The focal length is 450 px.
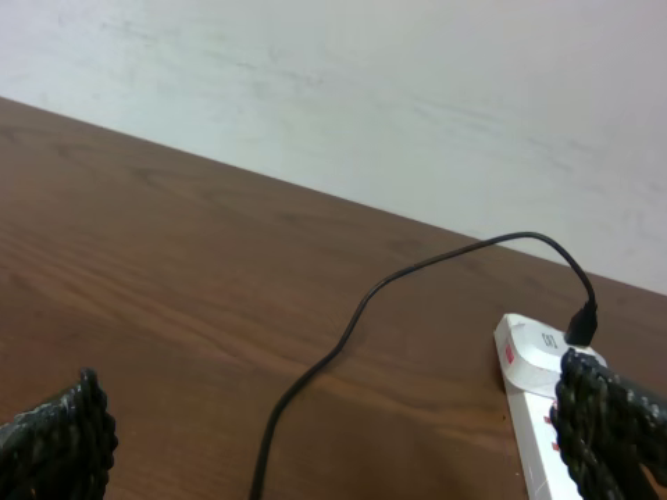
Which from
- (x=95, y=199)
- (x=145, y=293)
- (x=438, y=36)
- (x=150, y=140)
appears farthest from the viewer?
(x=150, y=140)

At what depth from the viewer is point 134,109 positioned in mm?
631

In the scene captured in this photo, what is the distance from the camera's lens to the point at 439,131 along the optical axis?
566 mm

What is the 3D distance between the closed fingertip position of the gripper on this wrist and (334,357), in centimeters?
26.6

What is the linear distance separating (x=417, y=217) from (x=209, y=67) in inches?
13.46

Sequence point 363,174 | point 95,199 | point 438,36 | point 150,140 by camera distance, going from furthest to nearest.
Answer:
1. point 150,140
2. point 363,174
3. point 438,36
4. point 95,199

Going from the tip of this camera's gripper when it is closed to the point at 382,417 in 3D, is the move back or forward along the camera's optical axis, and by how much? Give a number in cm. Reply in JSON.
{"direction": "forward", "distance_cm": 22.1}

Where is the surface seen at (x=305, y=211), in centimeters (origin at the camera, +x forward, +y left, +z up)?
(57.0, 3.6, 4.8)

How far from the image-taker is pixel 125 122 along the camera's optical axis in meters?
0.643

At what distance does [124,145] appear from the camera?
0.619 metres

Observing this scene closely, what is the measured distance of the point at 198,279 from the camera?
1.321ft

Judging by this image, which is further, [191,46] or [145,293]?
[191,46]

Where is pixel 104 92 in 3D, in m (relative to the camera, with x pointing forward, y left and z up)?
(0.628, 0.325, 0.225)

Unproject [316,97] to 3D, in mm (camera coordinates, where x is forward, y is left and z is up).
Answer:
(577, 22, 195)

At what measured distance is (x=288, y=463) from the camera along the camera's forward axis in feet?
0.883

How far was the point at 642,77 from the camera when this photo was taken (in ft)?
1.643

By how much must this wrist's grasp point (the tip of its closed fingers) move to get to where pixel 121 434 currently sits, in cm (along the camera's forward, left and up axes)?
(16.5, 12.1, -7.4)

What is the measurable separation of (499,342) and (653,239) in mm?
332

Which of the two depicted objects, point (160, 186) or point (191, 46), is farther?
point (191, 46)

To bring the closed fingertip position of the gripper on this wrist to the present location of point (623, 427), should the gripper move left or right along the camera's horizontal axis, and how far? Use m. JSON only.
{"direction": "right", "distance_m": 0.052}

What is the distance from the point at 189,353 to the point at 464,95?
42.8 cm

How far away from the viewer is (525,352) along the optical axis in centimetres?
32.9

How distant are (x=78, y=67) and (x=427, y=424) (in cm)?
64.4

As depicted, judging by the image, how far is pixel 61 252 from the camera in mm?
391

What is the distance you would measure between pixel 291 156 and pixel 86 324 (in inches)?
14.39

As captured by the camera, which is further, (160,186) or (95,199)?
(160,186)

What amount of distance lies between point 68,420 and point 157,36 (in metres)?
0.616
